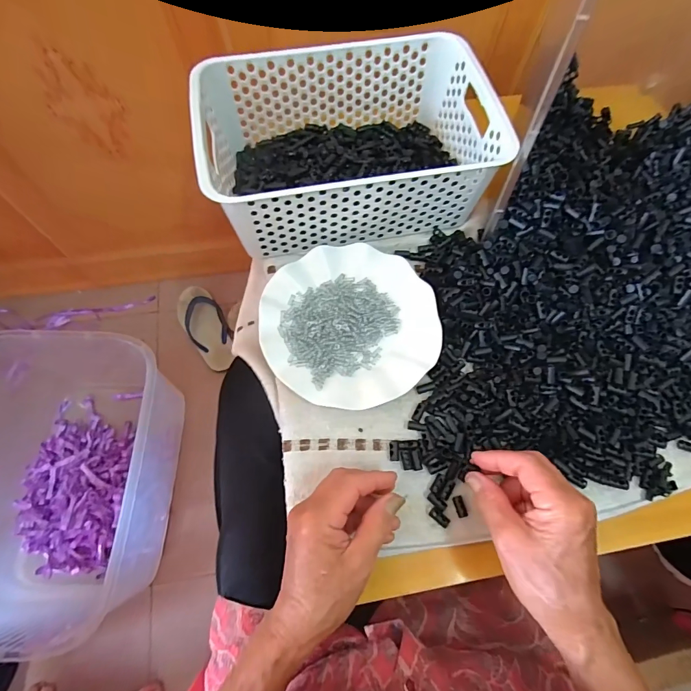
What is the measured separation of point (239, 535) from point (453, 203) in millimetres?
422

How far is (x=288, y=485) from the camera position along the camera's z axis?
371 millimetres

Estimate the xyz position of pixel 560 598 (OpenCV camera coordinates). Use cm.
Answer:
(14.0, 16.5, 25.5)

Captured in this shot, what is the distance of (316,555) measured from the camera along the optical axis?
283 millimetres

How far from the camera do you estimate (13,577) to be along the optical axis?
73.8cm

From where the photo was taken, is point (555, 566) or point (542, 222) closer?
point (555, 566)

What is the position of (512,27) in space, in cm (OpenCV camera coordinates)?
(23.7, -45.1, 55.4)

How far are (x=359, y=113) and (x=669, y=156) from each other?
35.2cm

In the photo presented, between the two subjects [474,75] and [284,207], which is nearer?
[284,207]

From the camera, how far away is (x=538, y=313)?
16.20 inches

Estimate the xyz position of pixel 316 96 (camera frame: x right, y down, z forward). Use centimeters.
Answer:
(-3.6, -30.4, 47.6)

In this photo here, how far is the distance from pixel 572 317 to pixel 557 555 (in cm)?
24.4

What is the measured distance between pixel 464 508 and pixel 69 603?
769 millimetres

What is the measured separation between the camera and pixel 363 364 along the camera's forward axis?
0.407m

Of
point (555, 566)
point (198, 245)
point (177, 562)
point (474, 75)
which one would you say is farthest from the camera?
point (198, 245)

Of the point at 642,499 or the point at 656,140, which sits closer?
the point at 642,499

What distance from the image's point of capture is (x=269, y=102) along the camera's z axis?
0.471 m

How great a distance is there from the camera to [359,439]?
1.260 feet

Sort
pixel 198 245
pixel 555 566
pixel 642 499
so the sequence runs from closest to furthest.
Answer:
pixel 555 566 → pixel 642 499 → pixel 198 245

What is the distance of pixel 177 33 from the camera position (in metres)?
0.515

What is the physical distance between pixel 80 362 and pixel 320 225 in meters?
0.798

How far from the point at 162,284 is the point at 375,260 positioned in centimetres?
74.9

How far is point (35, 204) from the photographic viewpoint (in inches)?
29.18
